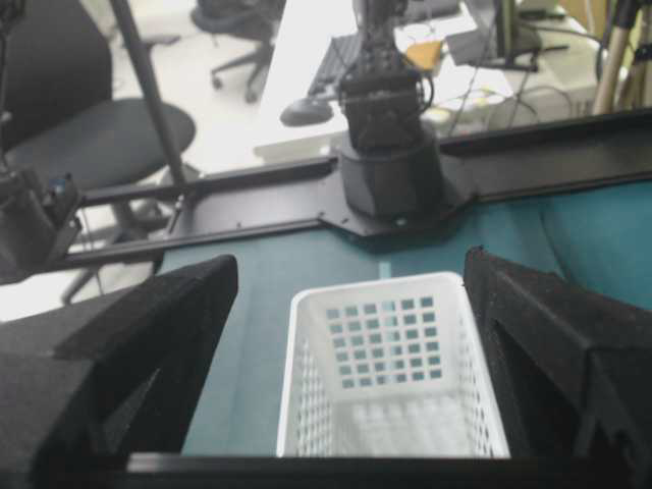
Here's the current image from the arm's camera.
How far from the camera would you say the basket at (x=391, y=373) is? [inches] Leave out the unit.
22.6
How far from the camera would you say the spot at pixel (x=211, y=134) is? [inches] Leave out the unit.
100.4
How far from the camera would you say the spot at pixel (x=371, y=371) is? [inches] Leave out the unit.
22.4
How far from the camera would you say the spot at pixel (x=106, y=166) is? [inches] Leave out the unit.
65.3
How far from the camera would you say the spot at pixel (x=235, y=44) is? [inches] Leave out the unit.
128.6
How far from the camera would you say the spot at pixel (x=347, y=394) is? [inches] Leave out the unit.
22.9
